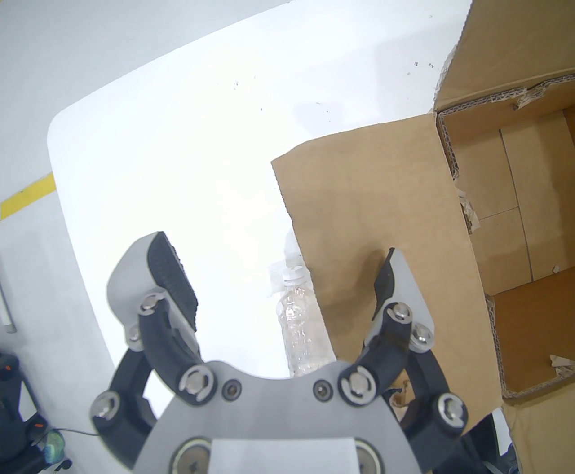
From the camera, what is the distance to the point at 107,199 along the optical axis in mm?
351

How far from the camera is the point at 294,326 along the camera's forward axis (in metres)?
0.331

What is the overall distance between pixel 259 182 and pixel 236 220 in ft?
0.217

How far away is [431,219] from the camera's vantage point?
140mm

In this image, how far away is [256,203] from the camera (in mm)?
322

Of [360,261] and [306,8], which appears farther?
[306,8]

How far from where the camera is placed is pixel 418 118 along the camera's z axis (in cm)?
13.9

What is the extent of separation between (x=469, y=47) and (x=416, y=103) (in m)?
0.214

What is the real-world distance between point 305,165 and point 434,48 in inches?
13.16

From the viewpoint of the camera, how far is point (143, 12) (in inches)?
36.05

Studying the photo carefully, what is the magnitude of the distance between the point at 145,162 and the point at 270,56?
0.822 feet

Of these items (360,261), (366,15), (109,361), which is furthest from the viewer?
(109,361)

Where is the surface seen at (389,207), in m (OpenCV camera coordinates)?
(0.071, -0.020, 0.137)

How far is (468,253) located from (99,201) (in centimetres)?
49.1

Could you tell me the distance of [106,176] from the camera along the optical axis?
0.348 meters

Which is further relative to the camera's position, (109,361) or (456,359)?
(109,361)

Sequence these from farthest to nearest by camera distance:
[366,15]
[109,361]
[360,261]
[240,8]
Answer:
[109,361], [240,8], [366,15], [360,261]

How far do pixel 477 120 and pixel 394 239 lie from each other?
0.560ft

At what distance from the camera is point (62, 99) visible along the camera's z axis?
99.4 centimetres

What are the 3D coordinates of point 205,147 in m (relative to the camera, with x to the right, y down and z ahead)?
(-0.112, -0.140, 0.324)

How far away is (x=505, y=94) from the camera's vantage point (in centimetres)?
13.9

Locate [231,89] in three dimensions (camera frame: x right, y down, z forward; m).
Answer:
(-0.072, -0.223, 0.312)

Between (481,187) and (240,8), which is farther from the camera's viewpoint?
(240,8)
